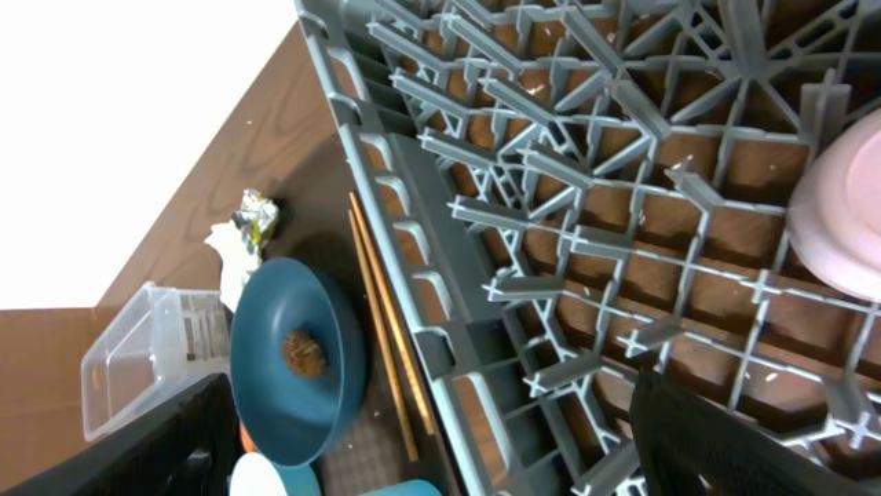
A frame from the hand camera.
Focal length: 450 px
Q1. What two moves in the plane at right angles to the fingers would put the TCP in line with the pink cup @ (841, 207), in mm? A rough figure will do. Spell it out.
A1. one hundred twenty-nine millimetres right; twenty-four millimetres up

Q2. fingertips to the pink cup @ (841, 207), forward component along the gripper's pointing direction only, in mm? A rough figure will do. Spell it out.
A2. sixty-two millimetres

